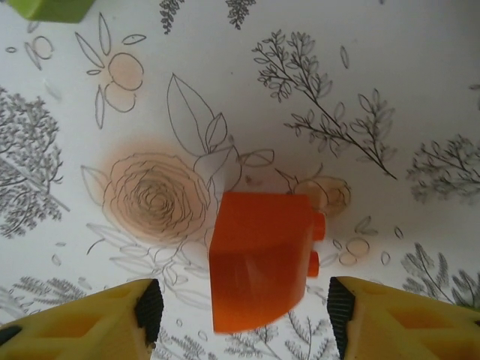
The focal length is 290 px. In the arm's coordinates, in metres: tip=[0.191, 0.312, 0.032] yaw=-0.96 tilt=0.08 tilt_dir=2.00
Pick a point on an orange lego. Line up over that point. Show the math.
Orange lego: pixel (262, 259)
Spot straight below the gripper: (245, 291)
Error right in the picture ≈ 0.005 m
Error up in the picture ≈ 0.021 m
Picture right, in the arm's axes = (cos(yaw), sin(yaw)) = (cos(-0.96), sin(-0.96)) = (0.574, -0.819)
Picture up, in the arm's axes = (-sin(yaw), cos(yaw)) = (0.819, 0.574)
Move = error right × picture right + error up × picture up = 0.005 × (0.574, -0.819) + 0.021 × (0.819, 0.574) = (0.020, 0.008) m
Goal = tip + move = (0.191, 0.312) + (0.020, 0.008) = (0.211, 0.320) m
Length of the move = √(0.020² + 0.008²) = 0.022 m
Lined up already (within 0.02 m)? 0.022 ≥ 0.02, so no
